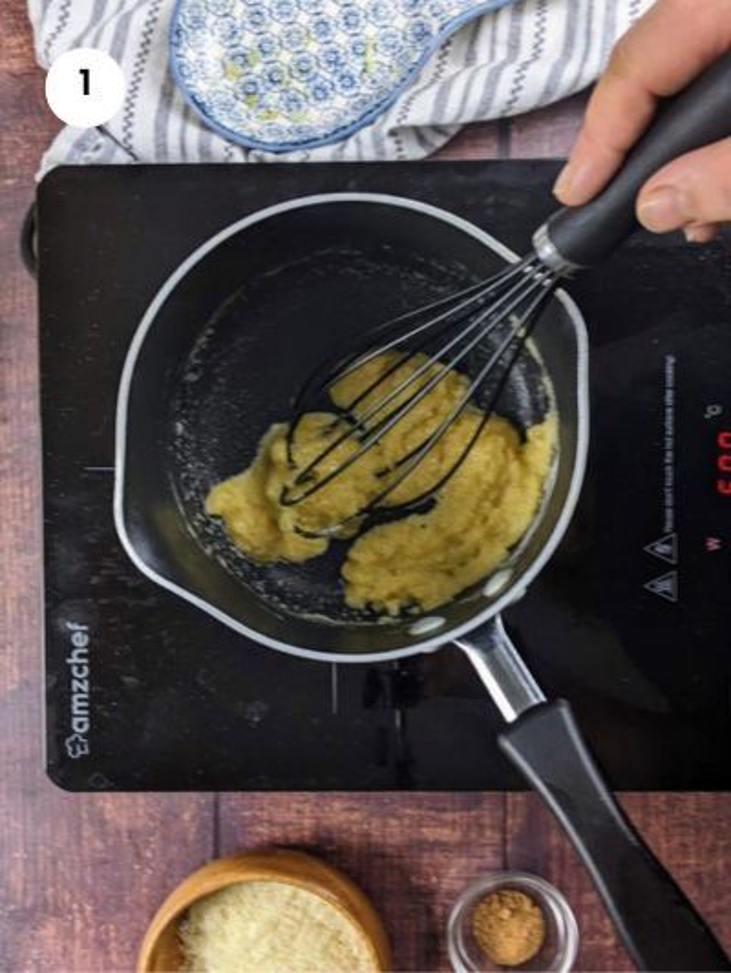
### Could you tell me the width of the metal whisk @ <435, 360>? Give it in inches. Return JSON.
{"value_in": 2.4}

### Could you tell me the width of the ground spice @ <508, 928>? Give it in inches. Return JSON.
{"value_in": 1.3}

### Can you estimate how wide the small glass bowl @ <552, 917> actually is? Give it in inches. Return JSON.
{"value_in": 2.2}

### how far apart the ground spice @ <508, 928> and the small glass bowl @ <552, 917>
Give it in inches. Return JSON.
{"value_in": 0.9}

